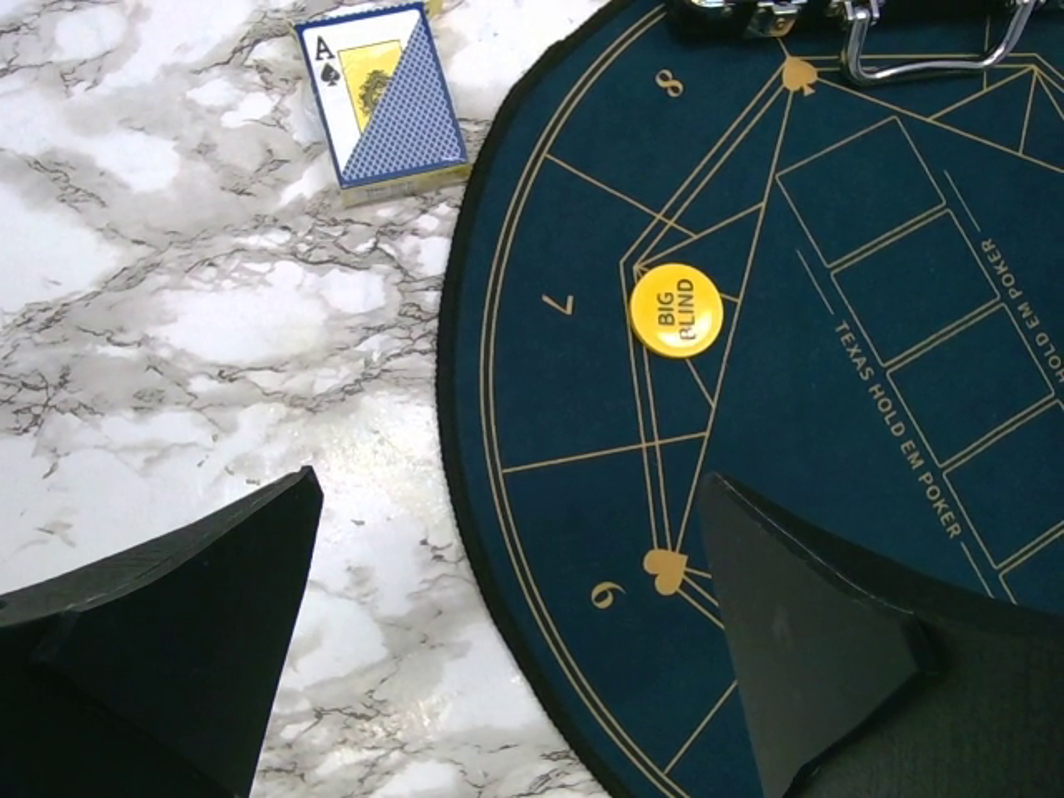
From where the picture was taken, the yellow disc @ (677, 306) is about 14in away.
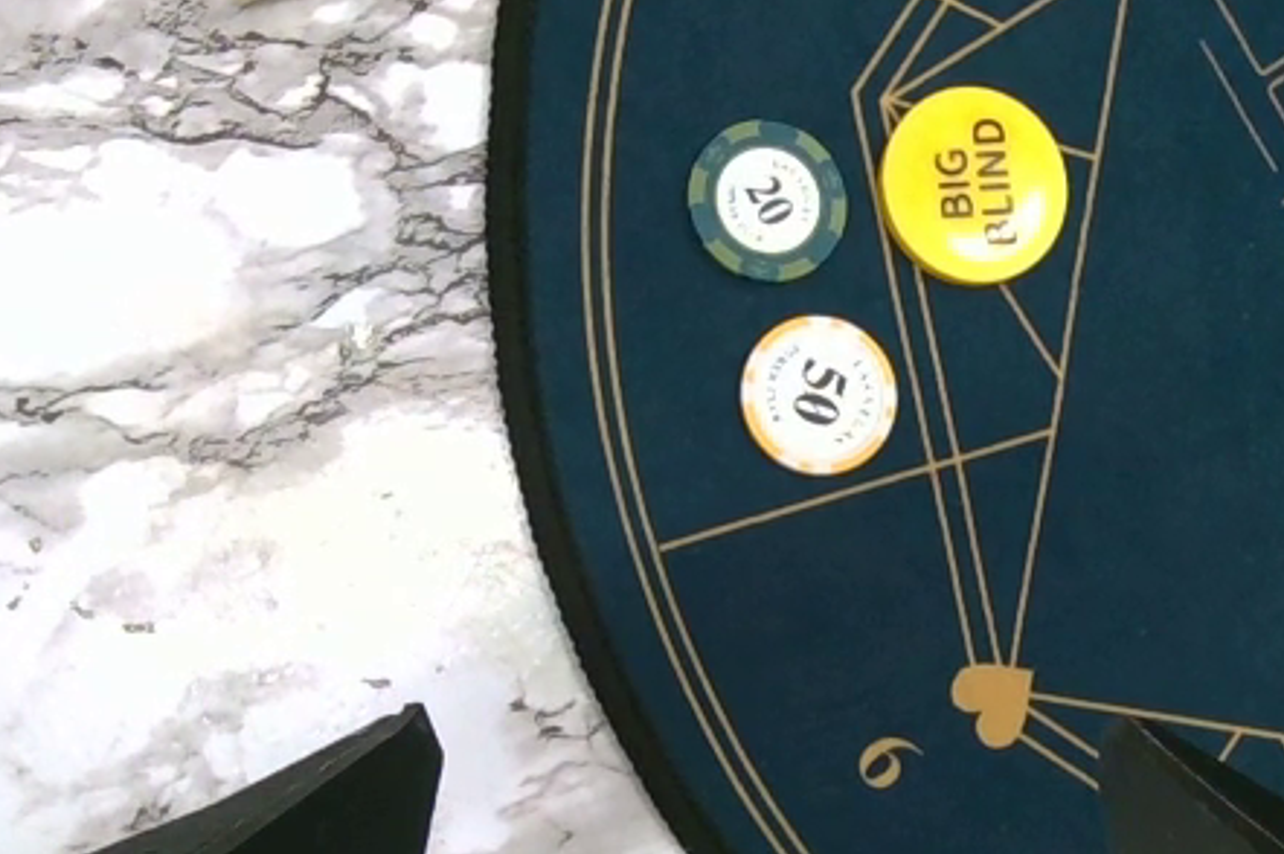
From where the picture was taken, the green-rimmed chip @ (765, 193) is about 11in away.
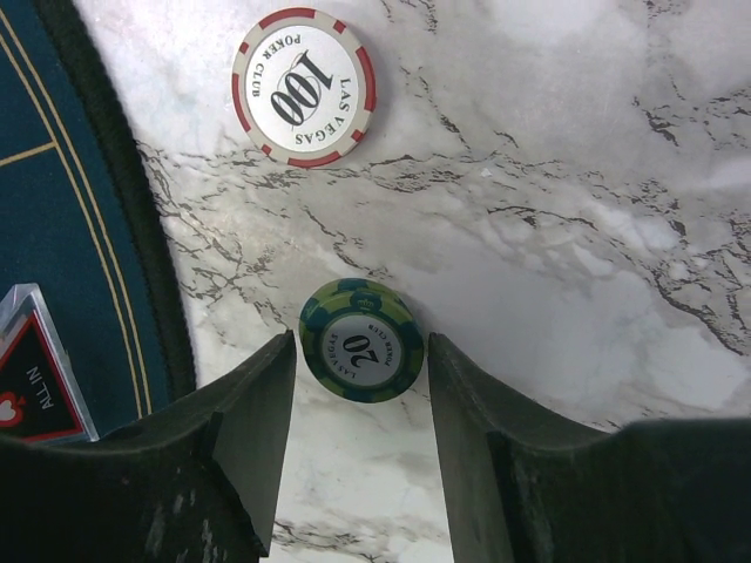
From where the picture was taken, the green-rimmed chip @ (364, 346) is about 6in away.
